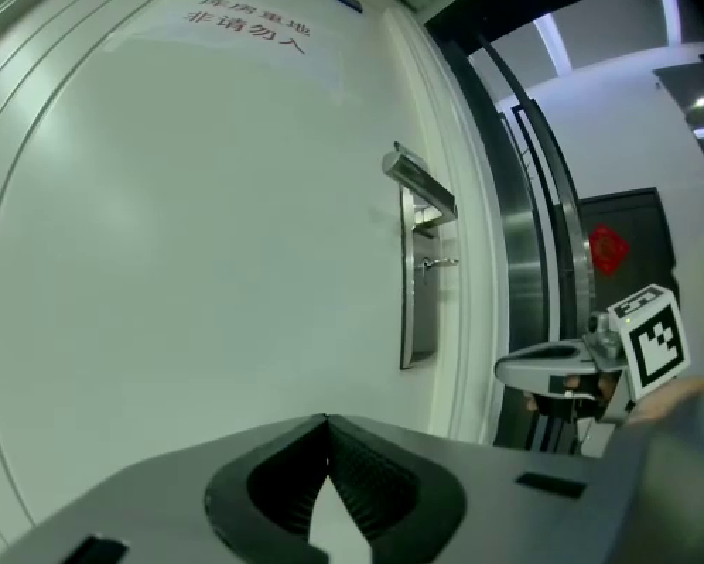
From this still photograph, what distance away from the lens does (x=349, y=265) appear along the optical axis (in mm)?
226

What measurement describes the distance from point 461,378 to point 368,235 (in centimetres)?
25.4

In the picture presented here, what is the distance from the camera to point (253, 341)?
0.515ft

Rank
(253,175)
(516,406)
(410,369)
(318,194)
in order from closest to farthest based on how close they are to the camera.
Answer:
(253,175) < (318,194) < (410,369) < (516,406)

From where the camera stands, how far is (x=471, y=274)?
12.91 inches

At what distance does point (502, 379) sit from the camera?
0.637 feet

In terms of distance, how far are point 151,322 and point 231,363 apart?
0.068 metres

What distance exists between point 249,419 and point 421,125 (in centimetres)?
54.8

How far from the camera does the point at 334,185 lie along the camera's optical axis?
229 millimetres

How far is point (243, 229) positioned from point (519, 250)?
62.0 centimetres

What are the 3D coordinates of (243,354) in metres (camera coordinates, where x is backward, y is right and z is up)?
(-0.150, -0.086, -0.057)

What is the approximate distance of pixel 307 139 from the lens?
21.7 centimetres

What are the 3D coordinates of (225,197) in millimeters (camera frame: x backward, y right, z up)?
(-158, -105, 75)

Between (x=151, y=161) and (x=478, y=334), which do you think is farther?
(x=478, y=334)

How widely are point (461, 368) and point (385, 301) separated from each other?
0.568ft

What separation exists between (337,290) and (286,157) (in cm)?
14.6

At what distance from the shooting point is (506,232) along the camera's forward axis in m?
0.522

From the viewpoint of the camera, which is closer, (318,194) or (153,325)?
(153,325)

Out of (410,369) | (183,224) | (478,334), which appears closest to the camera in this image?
(183,224)

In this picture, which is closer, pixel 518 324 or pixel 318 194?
pixel 318 194

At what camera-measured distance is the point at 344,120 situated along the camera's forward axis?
25.7 cm

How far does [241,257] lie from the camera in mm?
160

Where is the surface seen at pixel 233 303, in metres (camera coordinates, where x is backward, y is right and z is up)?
(-0.152, -0.093, -0.016)
